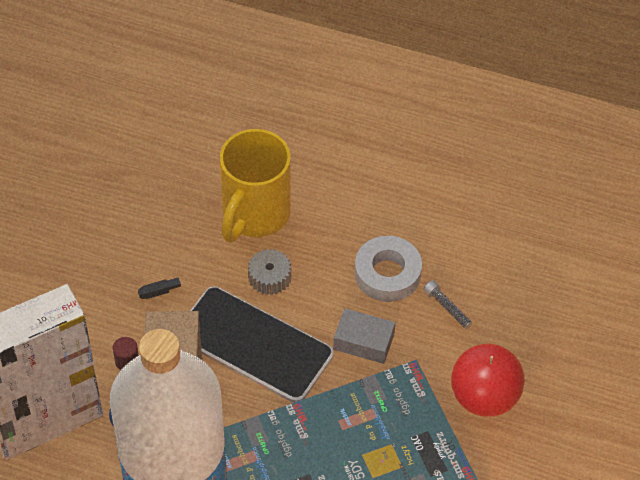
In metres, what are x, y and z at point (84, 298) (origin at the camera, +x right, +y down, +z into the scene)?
(-0.229, 0.057, 1.758)

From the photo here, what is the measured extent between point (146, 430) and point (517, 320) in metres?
0.48

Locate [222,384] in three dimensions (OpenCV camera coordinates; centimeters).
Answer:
(-9.2, 13.6, 170.5)

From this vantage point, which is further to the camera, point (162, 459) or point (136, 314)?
point (136, 314)

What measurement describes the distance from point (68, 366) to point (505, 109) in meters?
0.57

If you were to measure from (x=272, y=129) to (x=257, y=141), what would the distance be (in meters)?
0.10

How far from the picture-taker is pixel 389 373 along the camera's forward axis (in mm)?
1697

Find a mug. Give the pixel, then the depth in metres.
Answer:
[254, 200], 1.749 metres

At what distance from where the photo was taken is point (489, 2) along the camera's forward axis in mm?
3084

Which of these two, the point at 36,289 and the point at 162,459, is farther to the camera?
the point at 36,289

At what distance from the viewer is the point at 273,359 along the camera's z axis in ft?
5.62

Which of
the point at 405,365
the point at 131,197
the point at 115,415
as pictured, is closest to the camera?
the point at 115,415

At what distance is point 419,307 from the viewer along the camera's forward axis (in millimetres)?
1756

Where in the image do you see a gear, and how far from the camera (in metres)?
(269, 272), 1.754 metres

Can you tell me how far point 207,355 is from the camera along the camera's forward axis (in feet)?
5.64

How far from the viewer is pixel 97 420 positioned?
1.68 meters

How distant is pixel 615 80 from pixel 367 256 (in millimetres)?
1331

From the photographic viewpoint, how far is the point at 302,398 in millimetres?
1691

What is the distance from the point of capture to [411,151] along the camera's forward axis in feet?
6.11
